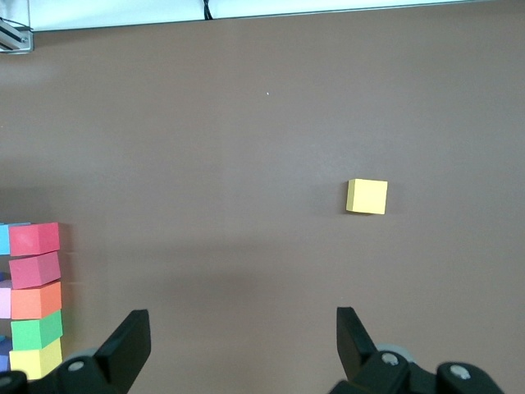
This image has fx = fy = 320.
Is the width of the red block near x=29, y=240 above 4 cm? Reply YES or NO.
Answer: YES
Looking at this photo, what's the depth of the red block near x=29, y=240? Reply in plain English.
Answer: About 62.6 cm from the camera.
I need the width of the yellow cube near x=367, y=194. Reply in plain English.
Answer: About 6.9 cm, judging by the image.
